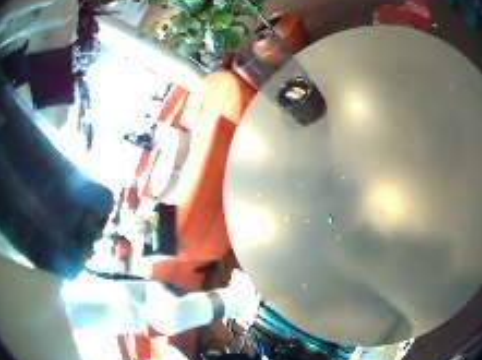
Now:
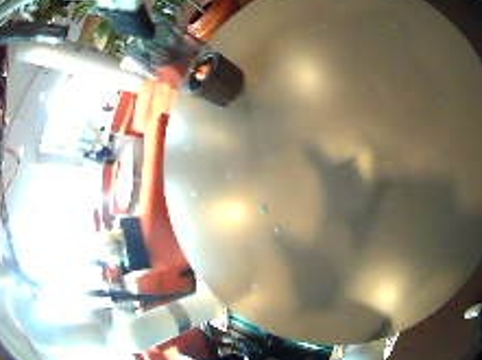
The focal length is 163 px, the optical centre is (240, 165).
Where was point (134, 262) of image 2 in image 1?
[163, 247]
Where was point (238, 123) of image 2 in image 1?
[313, 143]
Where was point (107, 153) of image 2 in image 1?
[147, 140]
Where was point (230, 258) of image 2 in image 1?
[284, 259]
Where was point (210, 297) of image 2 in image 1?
[245, 293]
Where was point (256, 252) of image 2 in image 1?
[312, 256]
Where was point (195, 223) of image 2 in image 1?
[253, 223]
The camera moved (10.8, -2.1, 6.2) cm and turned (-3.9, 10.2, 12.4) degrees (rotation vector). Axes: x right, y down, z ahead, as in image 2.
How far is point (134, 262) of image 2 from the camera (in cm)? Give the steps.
Match in image 1: (163, 247)
Lens distortion: too large to triangulate
Estimated depth ≈ 77.6 cm
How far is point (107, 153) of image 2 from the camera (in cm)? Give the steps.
Match in image 1: (147, 140)
Lens distortion: too large to triangulate
Estimated depth ≈ 398.1 cm
